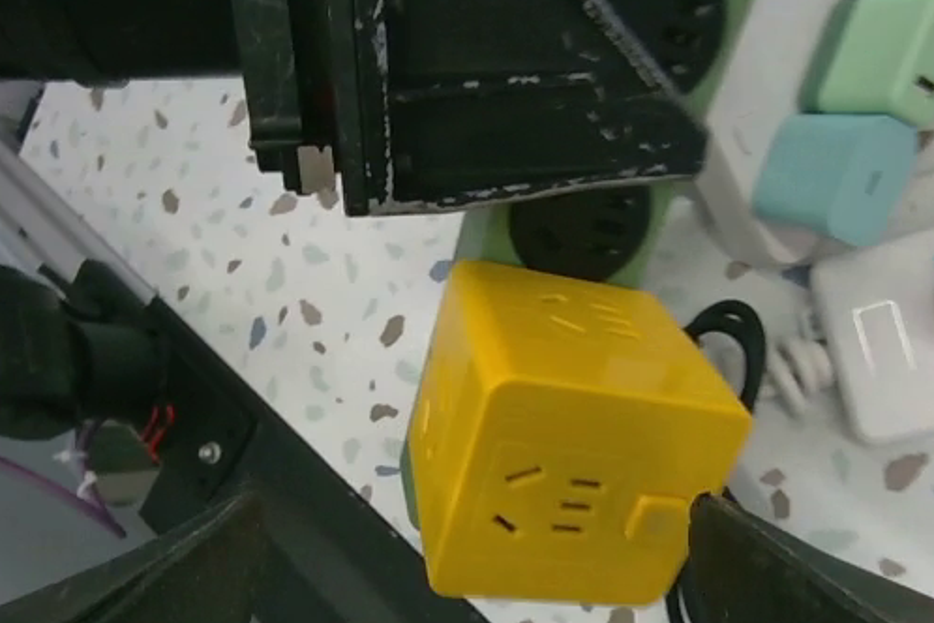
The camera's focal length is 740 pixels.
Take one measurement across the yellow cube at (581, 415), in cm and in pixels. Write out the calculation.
Physical span: about 7.9 cm
Edge pixels: (546, 599), (607, 286)
Span in the image = sqrt((607 - 546)^2 + (599 - 286)^2) = 319 px
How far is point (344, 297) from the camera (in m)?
0.44
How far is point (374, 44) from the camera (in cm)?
13.3
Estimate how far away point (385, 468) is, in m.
0.43
